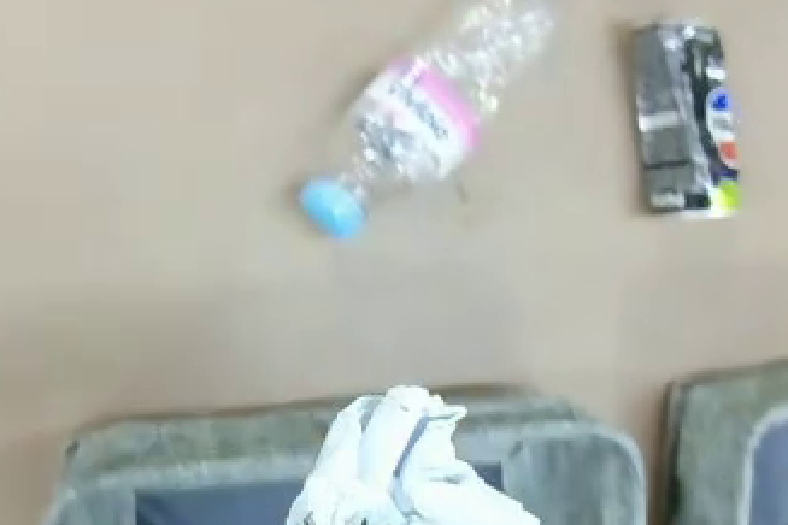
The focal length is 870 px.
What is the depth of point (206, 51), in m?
0.431
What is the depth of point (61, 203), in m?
0.428
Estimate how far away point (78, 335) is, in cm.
43.6
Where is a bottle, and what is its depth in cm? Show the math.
Location: (415, 124)
Edges: (386, 68), (471, 153)
Apparent size = √((471 - 386)² + (153 - 68)²) = 120 px
True size ≈ 5.9 cm
Depth = focal length × true size / apparent size = 870 × 5.9 / 120 = 42.8 cm
